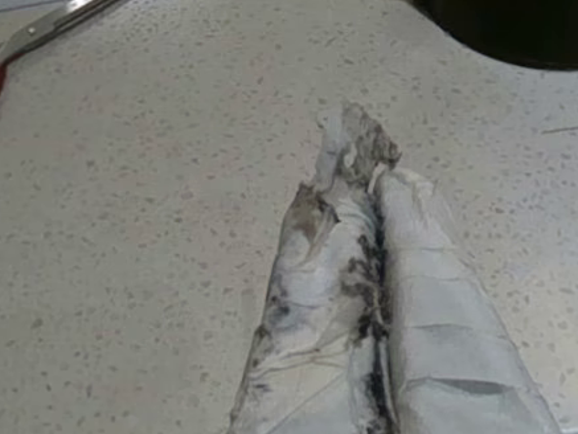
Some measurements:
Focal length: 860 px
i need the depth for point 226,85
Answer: Point 226,85 has a depth from the camera of 424 millimeters.
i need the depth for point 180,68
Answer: Point 180,68 has a depth from the camera of 432 millimeters.
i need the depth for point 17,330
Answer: Point 17,330 has a depth from the camera of 334 millimeters.
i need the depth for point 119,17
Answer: Point 119,17 has a depth from the camera of 457 millimeters.
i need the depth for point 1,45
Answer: Point 1,45 has a depth from the camera of 432 millimeters.
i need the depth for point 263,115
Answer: Point 263,115 has a depth from the camera of 410 millimeters.
